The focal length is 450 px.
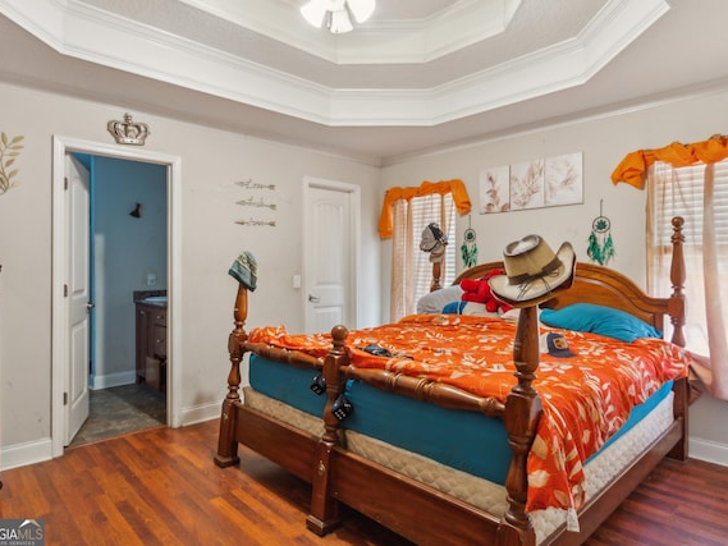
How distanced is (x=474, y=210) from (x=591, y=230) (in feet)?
3.58

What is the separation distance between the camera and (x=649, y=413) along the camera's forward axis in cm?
241

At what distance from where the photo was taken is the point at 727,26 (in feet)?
7.43

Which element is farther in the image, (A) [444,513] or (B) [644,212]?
(B) [644,212]

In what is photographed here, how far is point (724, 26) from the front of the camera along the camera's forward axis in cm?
227

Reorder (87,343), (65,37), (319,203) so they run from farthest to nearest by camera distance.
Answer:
(319,203)
(87,343)
(65,37)

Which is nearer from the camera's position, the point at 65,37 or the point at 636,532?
the point at 636,532

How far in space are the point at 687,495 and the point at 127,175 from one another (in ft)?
17.9

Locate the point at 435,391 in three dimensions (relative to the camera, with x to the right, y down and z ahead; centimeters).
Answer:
(27, 45, 170)

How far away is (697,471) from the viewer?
2779 mm

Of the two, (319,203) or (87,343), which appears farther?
(319,203)

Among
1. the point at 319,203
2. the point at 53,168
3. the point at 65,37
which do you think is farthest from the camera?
the point at 319,203

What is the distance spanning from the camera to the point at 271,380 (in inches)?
104

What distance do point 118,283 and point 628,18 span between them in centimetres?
492

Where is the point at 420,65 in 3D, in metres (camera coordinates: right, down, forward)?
(0.41, -1.51, 3.28)

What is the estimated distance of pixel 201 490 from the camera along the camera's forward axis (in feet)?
8.28

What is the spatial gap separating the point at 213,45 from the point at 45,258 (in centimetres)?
179

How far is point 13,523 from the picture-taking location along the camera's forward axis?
7.23 feet

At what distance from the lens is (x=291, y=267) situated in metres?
4.29

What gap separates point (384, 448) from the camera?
76.5 inches

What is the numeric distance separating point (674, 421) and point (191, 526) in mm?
2880

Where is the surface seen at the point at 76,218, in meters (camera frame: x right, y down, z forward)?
(-2.09, -0.40, 3.31)

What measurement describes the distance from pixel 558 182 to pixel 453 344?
6.00 feet
